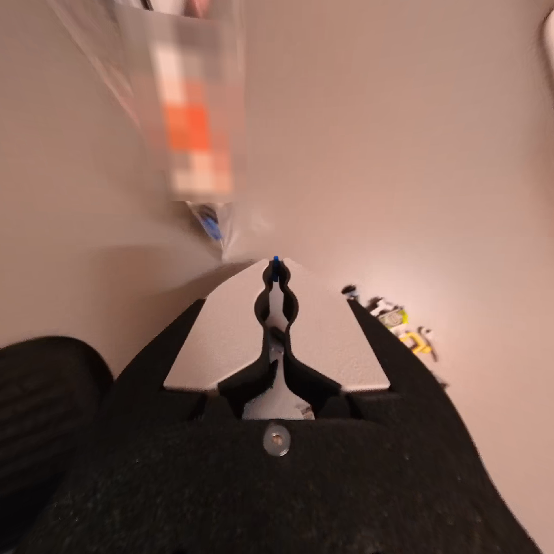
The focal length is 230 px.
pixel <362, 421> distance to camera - 0.06 meters.
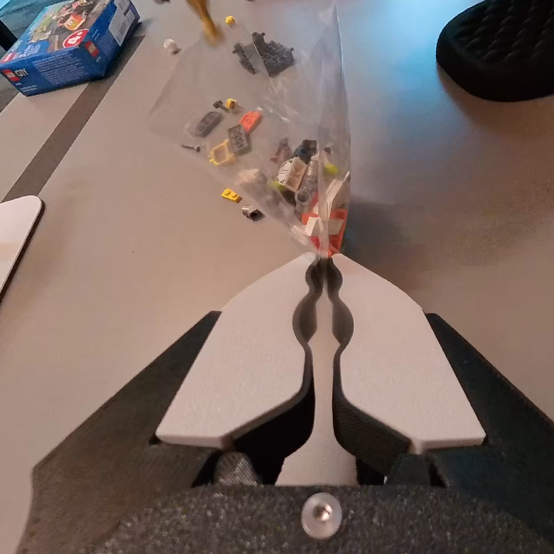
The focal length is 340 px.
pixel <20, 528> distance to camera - 0.20 meters.
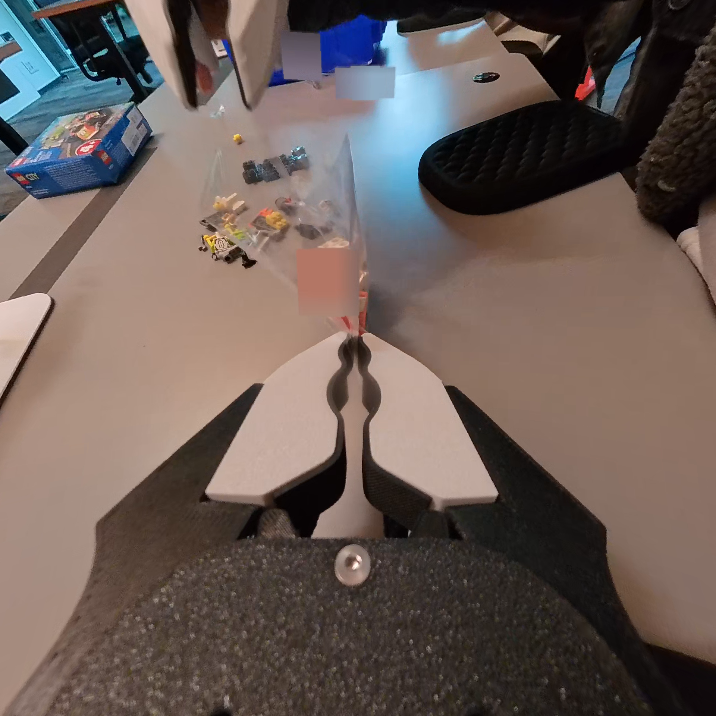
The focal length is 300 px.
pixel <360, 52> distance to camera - 0.53 meters.
